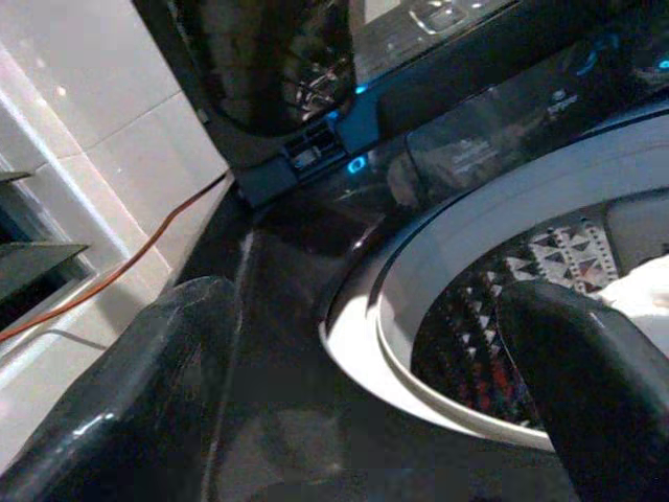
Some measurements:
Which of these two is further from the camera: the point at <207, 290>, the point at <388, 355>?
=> the point at <388, 355>
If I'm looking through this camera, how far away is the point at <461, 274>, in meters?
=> 0.534 meters
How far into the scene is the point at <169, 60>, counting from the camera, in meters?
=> 0.373 meters
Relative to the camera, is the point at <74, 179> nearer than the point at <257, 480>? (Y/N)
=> N
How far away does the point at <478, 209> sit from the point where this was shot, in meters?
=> 0.510 meters
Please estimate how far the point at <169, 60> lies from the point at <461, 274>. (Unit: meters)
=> 0.396 meters
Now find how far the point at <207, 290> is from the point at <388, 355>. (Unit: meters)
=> 0.249 meters
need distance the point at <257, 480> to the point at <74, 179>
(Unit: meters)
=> 0.722 meters
